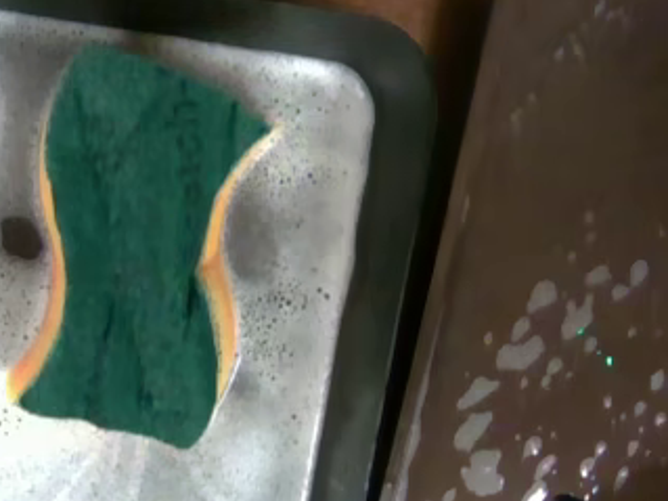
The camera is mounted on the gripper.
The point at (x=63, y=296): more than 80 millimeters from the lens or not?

yes

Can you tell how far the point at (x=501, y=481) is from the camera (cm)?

approx. 28.1 centimeters

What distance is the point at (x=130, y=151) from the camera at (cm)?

approx. 19.9 centimeters

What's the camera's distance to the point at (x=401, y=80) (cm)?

approx. 25.0 centimeters

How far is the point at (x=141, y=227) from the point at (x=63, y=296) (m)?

approx. 0.032 meters

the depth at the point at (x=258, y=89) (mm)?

approx. 237 millimeters

